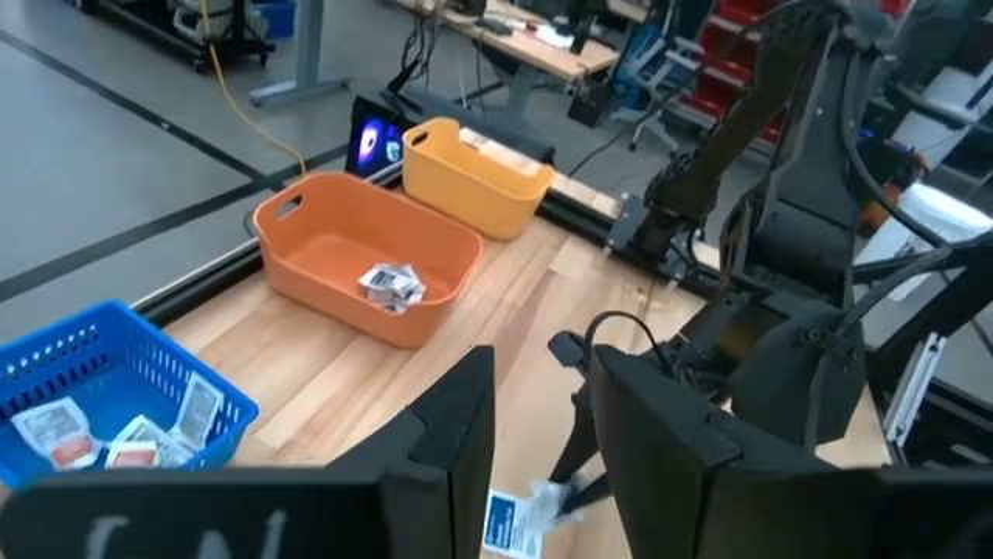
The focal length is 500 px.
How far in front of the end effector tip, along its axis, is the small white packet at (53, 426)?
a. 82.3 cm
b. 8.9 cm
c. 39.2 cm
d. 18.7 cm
d.
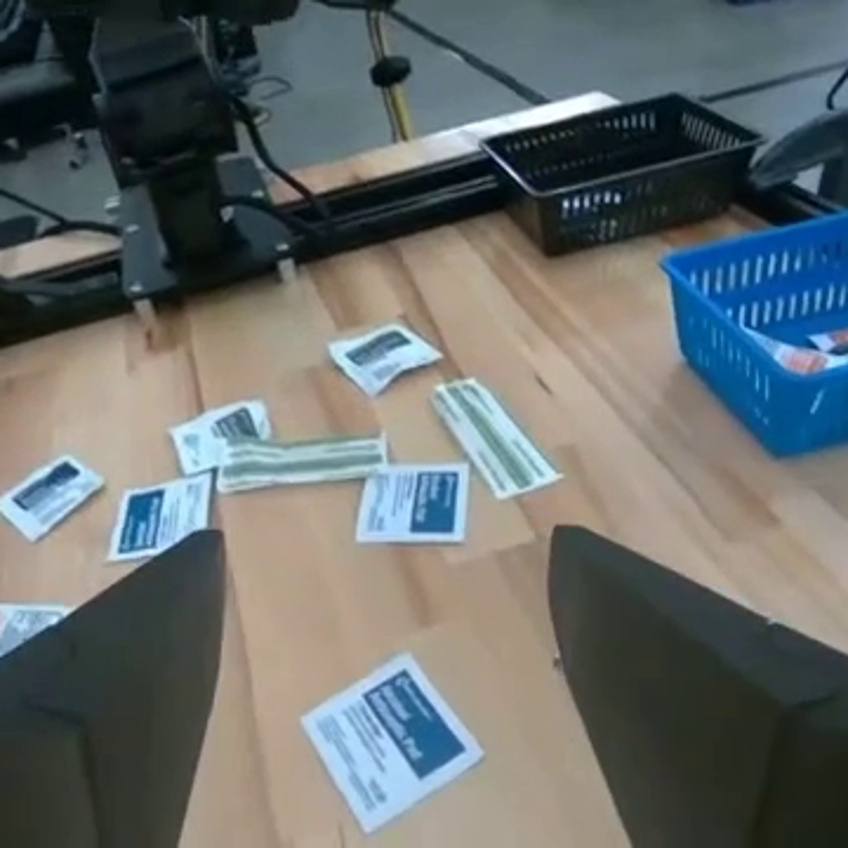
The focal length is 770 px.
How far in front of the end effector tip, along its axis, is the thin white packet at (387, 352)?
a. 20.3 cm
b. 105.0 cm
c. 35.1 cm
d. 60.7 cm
c.
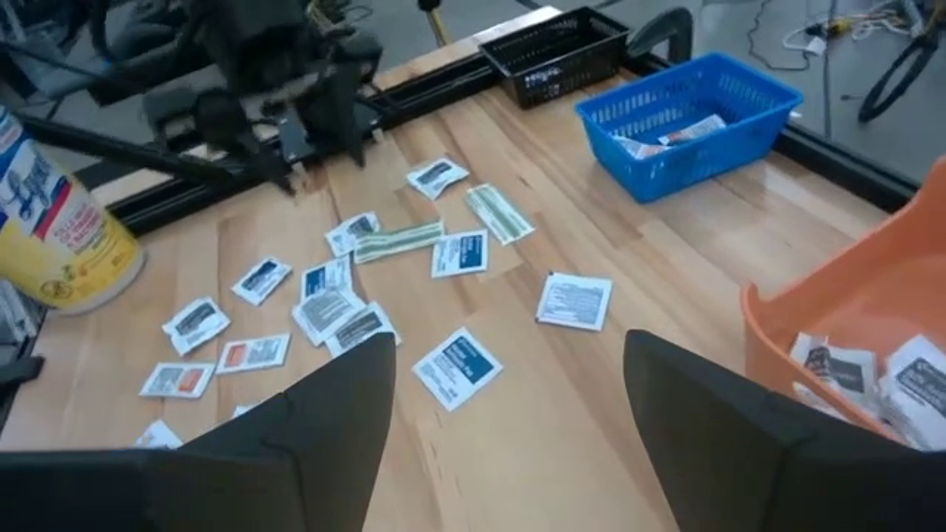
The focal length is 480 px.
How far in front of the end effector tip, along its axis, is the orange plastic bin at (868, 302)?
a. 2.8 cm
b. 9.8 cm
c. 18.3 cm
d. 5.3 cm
c.
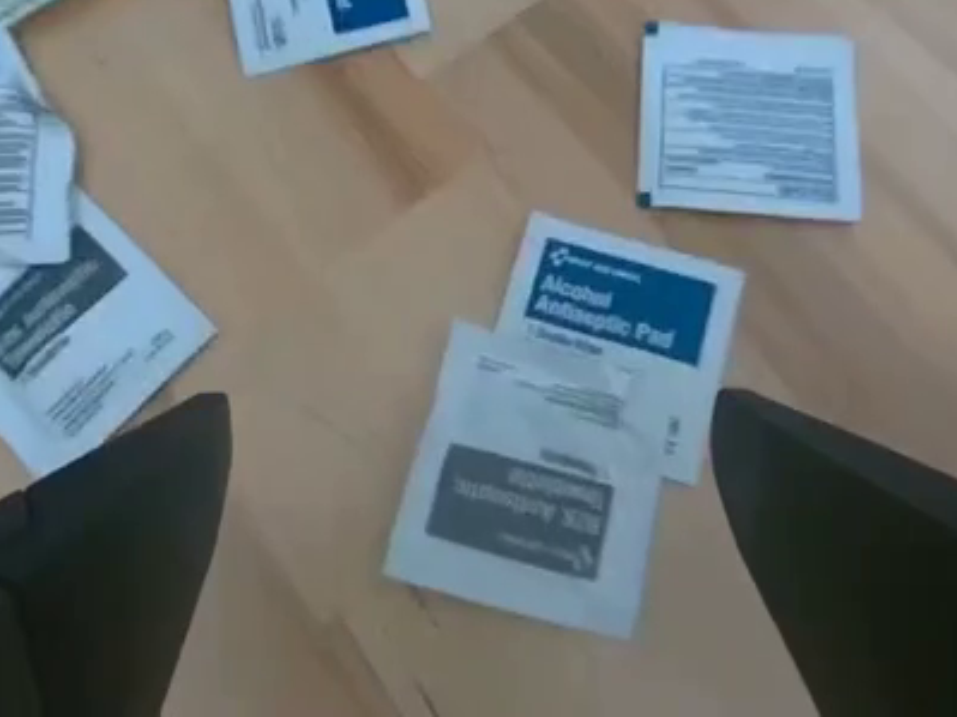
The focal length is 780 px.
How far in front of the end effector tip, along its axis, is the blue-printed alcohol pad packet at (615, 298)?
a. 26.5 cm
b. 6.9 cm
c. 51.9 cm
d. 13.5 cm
b.
